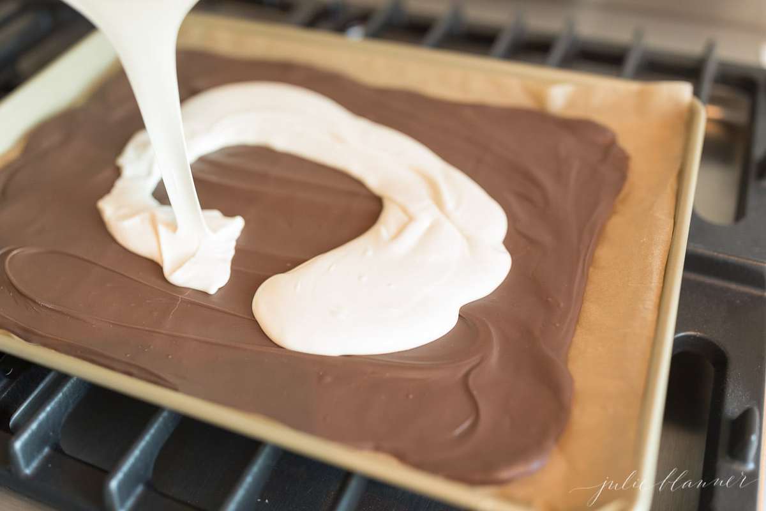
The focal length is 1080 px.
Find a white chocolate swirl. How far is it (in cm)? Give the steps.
Position in the image: (353, 275)
Opposite edges: (120, 158), (503, 278)
Span in pixels = √((503 − 120)² + (278 − 158)²) = 401 px
Physical span ≈ 20.0 cm
Depth = focal length × physical span ÷ span in pixels = 1080 × 20.0 ÷ 401 = 53.9 cm
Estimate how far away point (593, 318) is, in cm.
50.2
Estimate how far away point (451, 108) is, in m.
0.62
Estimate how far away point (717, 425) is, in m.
0.48
